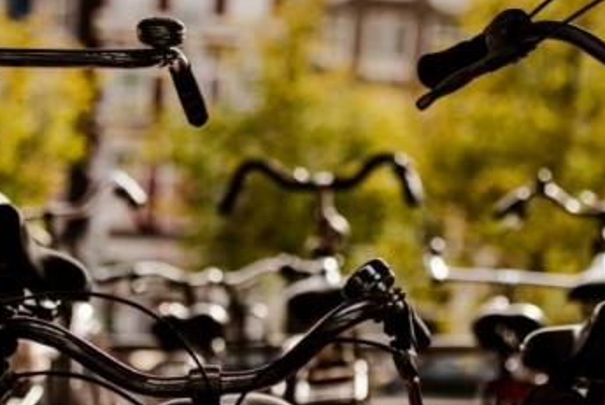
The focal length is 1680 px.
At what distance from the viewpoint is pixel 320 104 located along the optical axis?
29.8 metres

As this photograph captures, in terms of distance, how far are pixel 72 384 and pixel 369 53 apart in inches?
1219

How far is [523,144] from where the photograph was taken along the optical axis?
72.7ft

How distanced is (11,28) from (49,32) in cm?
827

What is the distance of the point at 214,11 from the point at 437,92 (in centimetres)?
3699

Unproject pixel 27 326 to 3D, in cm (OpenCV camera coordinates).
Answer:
(-41, 18, 251)

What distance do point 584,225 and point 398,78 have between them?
56.9 ft

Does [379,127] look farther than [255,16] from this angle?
No

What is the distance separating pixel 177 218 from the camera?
122 feet

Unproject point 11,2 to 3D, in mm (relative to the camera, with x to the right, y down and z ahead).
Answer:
(-6466, -4452, 37893)

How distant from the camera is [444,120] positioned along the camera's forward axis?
23893 millimetres

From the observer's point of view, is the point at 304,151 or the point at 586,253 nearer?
the point at 586,253

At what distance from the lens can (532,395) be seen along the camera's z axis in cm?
350

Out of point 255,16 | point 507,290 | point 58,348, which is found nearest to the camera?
point 58,348

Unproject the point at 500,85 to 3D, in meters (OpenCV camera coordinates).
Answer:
(2.65, -1.57, 22.41)

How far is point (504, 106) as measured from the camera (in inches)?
879

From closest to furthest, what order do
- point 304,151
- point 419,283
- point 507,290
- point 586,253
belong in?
1. point 507,290
2. point 586,253
3. point 419,283
4. point 304,151

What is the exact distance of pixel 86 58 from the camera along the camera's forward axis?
281cm

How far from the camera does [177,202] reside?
37.1m

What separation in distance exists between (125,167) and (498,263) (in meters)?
13.5

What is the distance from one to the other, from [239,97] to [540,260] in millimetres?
11529

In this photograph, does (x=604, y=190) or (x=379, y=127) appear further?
(x=379, y=127)

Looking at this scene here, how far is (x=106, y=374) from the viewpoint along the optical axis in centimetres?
242
